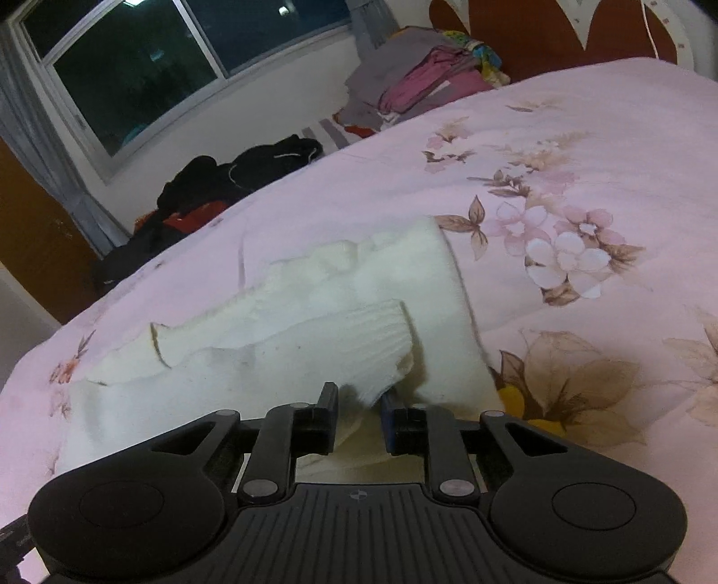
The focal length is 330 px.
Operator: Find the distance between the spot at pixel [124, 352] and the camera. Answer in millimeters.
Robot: I'd estimate 298 mm.
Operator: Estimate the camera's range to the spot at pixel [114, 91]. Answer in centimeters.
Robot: Maybe 116.8 cm.
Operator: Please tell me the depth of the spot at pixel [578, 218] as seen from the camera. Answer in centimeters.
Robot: Depth: 20.0 cm.
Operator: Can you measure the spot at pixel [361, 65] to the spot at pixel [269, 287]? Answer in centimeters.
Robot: Around 153.1 cm.
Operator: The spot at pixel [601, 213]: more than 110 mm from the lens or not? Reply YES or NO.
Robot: YES
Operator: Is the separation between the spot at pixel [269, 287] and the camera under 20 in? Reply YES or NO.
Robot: YES
